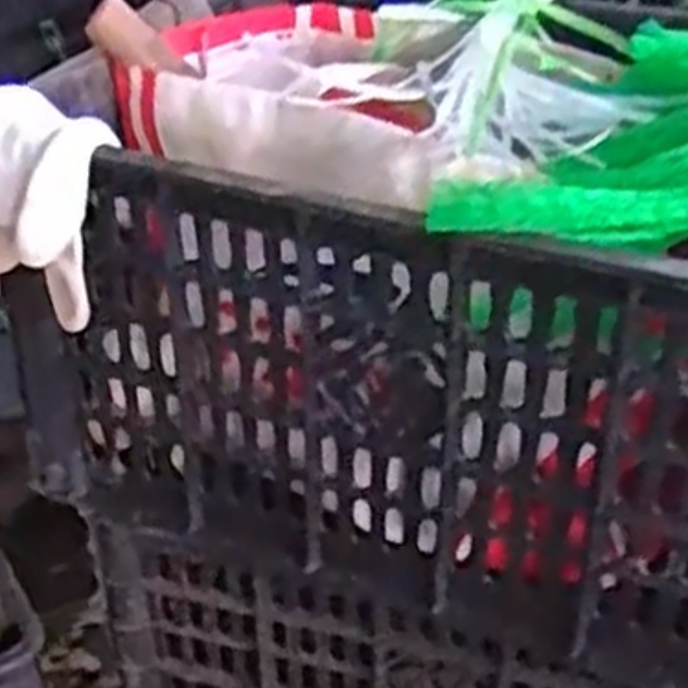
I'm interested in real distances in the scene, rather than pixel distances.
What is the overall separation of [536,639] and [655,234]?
0.25m

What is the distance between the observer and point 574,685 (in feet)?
2.20

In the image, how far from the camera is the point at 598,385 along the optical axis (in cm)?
53.4

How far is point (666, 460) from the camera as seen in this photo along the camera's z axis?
0.53 metres

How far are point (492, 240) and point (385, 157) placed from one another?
125mm

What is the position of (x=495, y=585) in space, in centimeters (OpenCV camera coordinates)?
(7.6, 12.2, 62.4)

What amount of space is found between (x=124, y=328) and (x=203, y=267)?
80mm

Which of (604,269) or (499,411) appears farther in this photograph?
(499,411)

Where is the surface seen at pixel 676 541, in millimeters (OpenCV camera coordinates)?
(141, 84, 533)

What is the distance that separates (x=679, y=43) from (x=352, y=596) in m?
0.33

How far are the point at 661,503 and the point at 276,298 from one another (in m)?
0.19

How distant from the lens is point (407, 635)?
2.262 feet

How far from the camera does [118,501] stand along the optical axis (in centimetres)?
69.4

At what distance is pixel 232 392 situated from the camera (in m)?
0.63

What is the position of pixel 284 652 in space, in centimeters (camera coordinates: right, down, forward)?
(-3.6, 18.5, 73.3)

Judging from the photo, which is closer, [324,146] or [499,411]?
[499,411]

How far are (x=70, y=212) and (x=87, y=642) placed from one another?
1.555 ft

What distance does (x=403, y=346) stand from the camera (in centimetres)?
56.8

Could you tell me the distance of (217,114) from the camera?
2.169 feet

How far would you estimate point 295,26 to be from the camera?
0.74 metres

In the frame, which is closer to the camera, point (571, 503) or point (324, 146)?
point (571, 503)

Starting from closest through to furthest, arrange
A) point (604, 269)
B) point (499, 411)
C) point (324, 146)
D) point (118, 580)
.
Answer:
point (604, 269) → point (499, 411) → point (324, 146) → point (118, 580)

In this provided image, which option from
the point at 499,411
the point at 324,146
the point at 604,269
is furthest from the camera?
the point at 324,146
